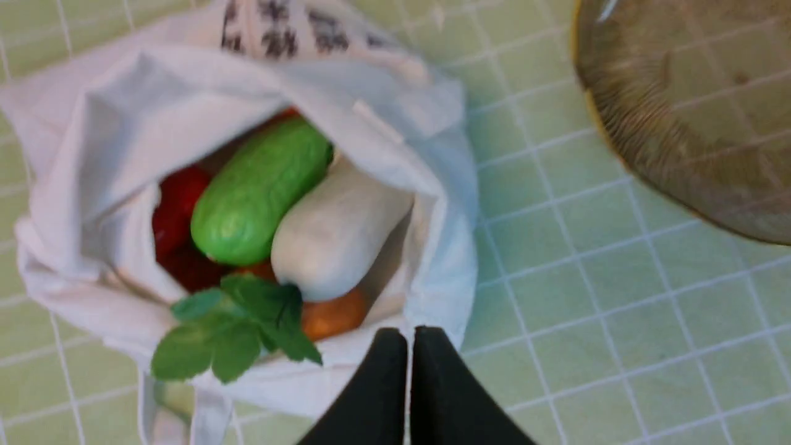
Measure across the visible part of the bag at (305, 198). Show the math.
Real size ≈ 22.6 cm
Opposite edges: (21, 275), (471, 154)
Size in pixels = √((471 − 21)² + (275 − 154)²) = 466 px
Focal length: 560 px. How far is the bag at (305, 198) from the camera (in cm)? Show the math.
Depth = focal length × real size ÷ size in pixels = 560 × 22.6 ÷ 466 = 27.2 cm
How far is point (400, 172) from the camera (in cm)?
22.6
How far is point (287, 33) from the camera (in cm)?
33.7
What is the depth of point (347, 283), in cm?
28.1
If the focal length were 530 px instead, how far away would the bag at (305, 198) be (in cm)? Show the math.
Depth = focal length × real size ÷ size in pixels = 530 × 22.6 ÷ 466 = 25.7 cm
